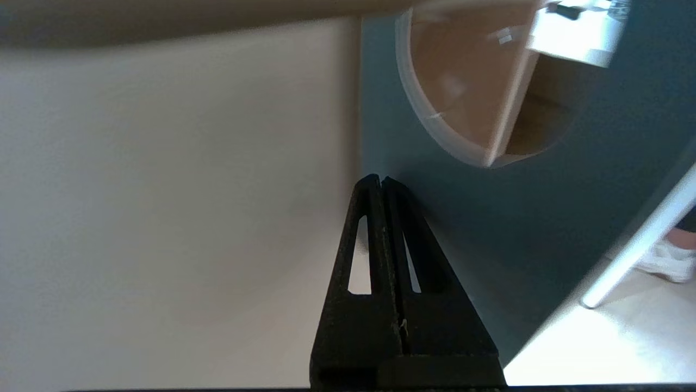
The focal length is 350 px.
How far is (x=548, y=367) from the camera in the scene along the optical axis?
3.329 feet

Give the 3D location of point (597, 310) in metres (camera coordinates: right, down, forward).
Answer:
(0.802, 0.350, 1.136)

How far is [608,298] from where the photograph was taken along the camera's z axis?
116.8 centimetres

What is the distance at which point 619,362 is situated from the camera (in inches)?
40.24

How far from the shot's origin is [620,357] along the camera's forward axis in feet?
3.38

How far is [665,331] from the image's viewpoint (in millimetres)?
1090

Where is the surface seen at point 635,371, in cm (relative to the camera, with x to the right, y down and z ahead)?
(82.0, 48.2, 100.7)

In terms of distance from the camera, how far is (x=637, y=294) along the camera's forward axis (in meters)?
1.18

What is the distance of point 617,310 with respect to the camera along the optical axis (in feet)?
3.73

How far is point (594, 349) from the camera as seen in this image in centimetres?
105.0

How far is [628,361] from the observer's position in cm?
102.4

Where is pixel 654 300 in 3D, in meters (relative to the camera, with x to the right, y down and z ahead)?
(1.008, 0.325, 1.162)
